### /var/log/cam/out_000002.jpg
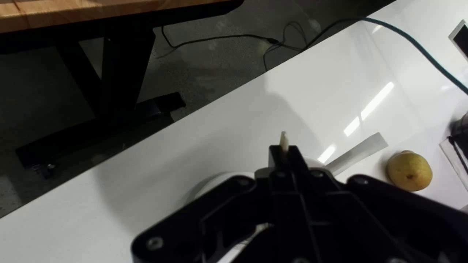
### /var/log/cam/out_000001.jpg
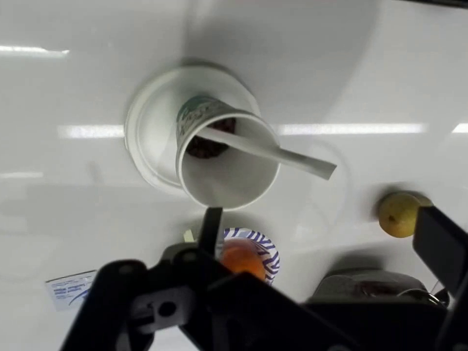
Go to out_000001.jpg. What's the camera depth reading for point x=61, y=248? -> 42.0 cm
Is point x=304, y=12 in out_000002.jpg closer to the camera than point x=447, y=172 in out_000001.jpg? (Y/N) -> N
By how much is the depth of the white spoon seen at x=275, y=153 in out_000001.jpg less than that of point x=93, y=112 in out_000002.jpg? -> 82.1 cm
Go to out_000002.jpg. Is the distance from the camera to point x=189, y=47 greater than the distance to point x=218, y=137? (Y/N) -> Y
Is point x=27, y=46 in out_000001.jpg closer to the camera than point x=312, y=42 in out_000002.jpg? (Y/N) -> Y
